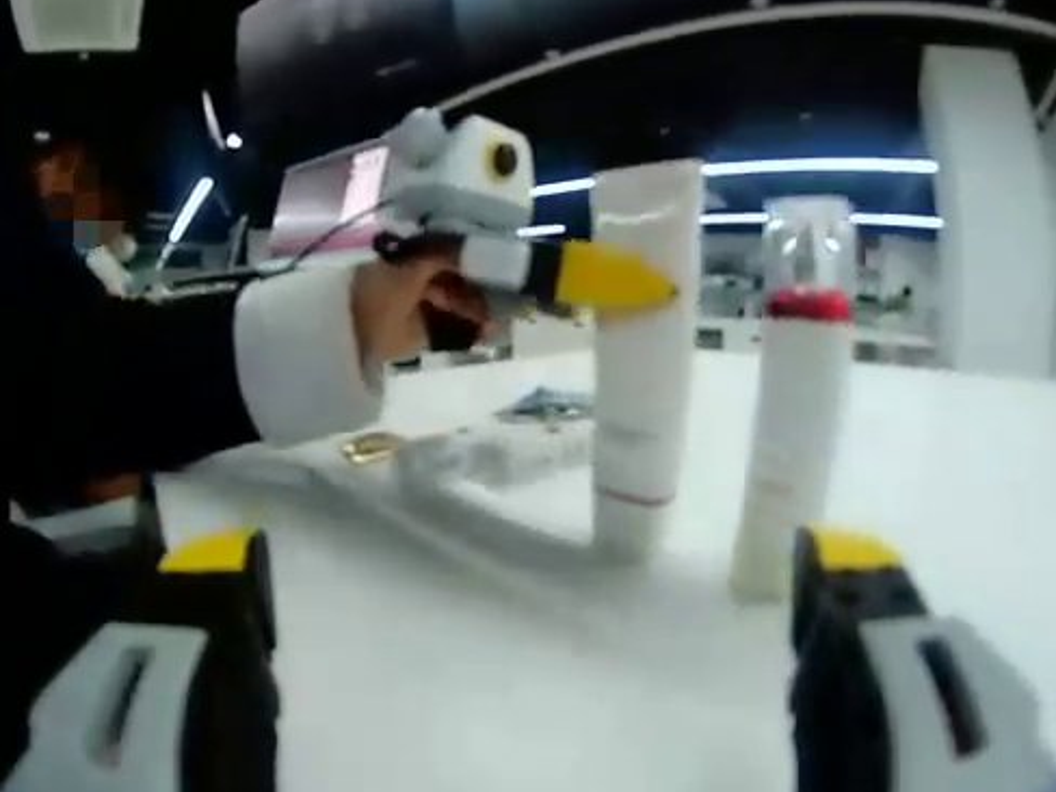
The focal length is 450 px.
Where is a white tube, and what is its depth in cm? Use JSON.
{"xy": [645, 206], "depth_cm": 18.3}
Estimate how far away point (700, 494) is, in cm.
27.3
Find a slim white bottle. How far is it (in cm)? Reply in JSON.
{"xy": [808, 239], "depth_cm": 15.2}
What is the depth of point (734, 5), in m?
1.970
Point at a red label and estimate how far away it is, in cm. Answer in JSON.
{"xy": [808, 304], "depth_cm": 14.8}
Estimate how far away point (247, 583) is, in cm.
7.4
